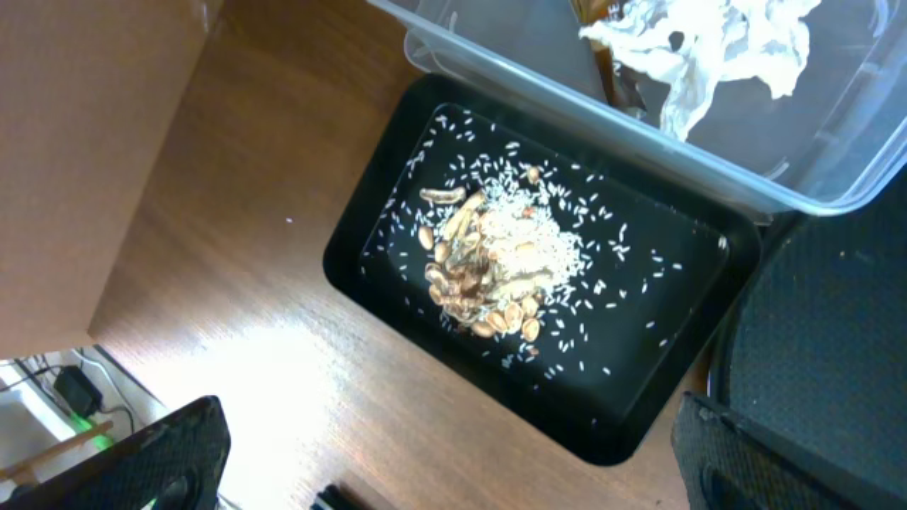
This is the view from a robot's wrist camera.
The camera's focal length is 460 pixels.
Suppose someone pokes the black tray at (593, 405) so it slides right in the picture; does it go away from the centre or toward the centre of the frame?
away from the centre
Suppose the black tray at (593, 405) gets nudged to the right in the picture; would it end up more centred?
no
